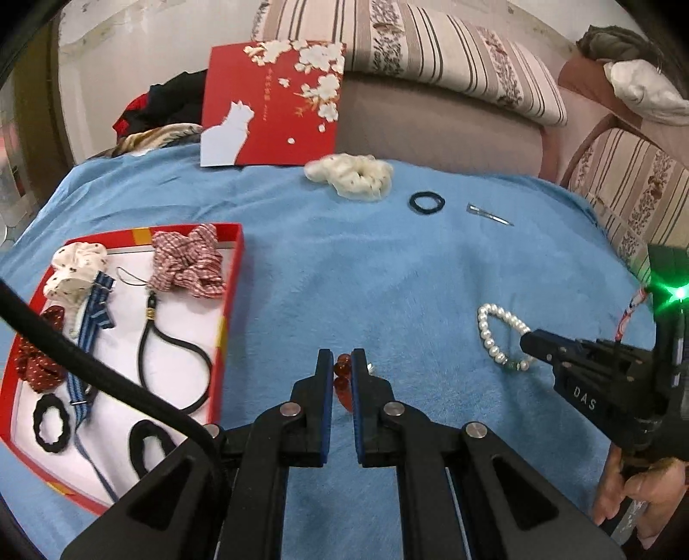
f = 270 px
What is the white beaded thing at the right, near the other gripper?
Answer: A pearl-like bracelet
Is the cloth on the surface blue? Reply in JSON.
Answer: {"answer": "yes"}
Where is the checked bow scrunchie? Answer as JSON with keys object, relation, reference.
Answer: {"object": "checked bow scrunchie", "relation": "in", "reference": "red-rimmed box"}
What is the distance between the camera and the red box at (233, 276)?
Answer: I'd say 20.6 cm.
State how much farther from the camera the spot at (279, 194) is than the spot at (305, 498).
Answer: The gap is 21.4 cm.
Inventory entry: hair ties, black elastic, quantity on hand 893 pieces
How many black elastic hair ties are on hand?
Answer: There are 893 pieces on hand.
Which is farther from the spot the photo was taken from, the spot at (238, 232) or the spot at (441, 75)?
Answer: The spot at (441, 75) is farther.
